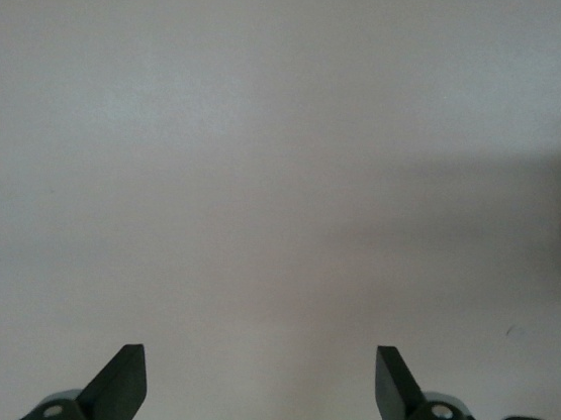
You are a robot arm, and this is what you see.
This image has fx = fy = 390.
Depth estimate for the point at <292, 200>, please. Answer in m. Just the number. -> 0.587
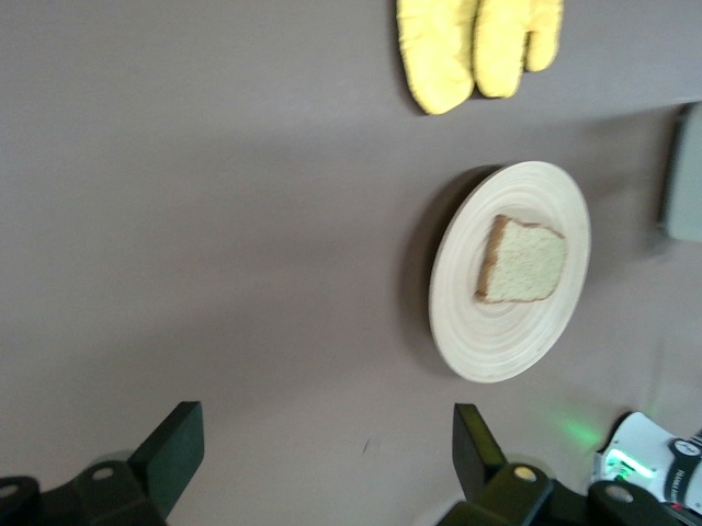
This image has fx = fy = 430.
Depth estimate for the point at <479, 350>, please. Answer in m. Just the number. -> 0.576
